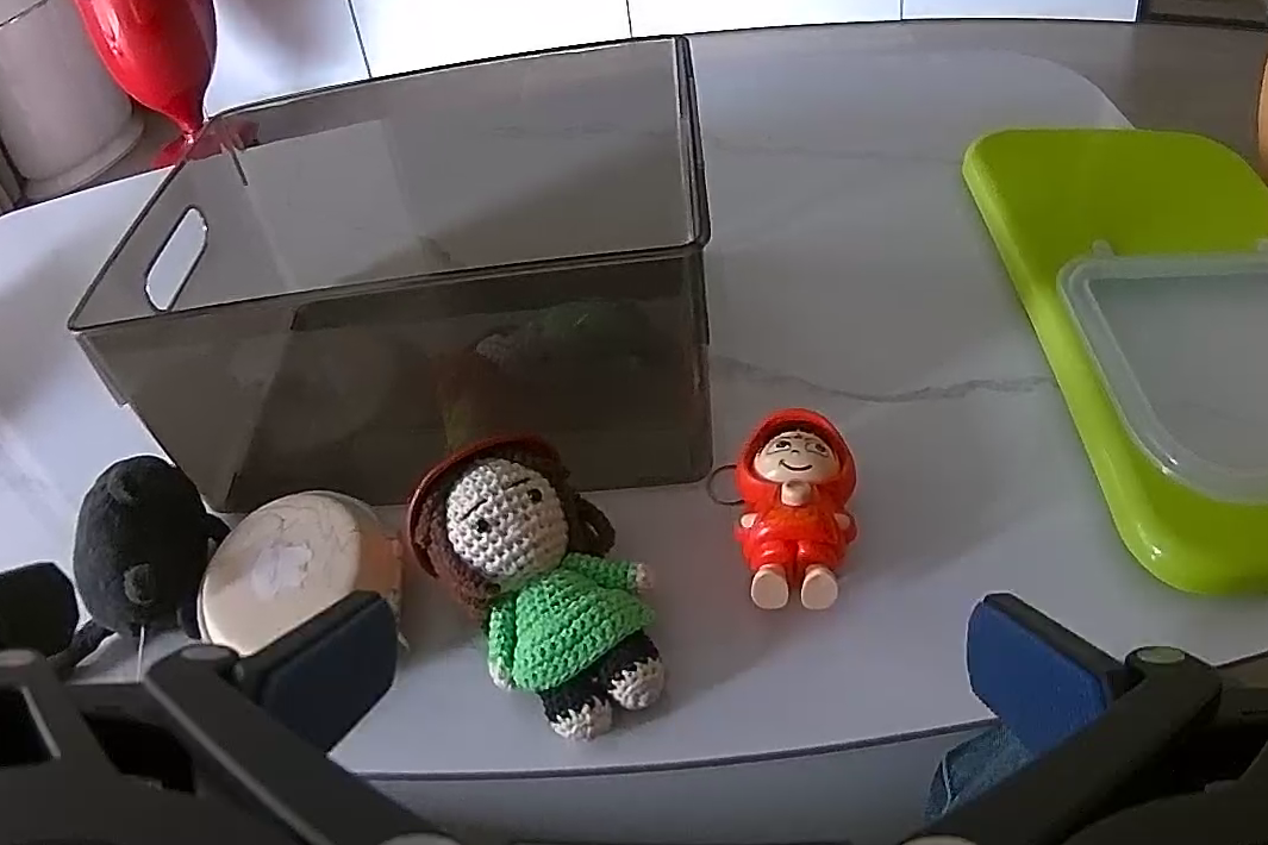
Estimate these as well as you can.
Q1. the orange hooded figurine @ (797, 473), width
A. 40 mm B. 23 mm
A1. A

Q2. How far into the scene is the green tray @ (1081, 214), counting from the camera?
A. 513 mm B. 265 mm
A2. A

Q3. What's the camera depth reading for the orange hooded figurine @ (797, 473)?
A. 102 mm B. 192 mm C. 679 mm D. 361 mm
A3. D

